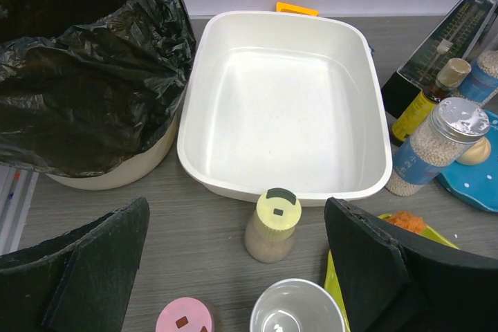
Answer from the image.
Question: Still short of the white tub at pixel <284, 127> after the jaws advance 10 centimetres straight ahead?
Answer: Yes

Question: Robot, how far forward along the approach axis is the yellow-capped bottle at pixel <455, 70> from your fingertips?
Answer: That'd be 24 centimetres.

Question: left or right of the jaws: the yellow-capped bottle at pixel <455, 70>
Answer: That's right.

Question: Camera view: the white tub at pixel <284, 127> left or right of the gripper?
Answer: right

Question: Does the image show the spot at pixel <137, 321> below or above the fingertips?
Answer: The spot at pixel <137, 321> appears below the fingertips in the image.

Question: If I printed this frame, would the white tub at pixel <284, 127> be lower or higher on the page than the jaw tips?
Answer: In the frame, the white tub at pixel <284, 127> appears higher than the jaw tips.

